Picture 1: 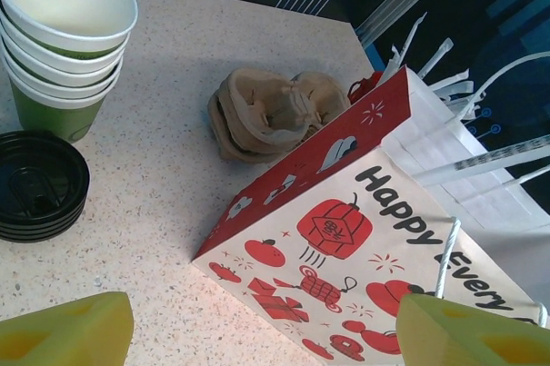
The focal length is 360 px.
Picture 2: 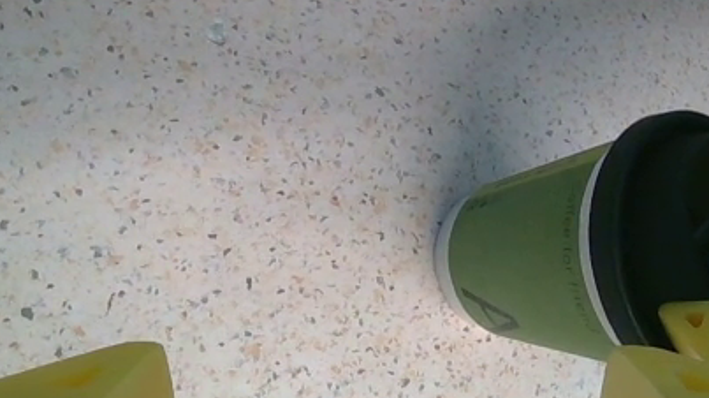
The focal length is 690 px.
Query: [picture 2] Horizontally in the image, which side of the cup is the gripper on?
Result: left
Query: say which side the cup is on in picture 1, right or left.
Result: left
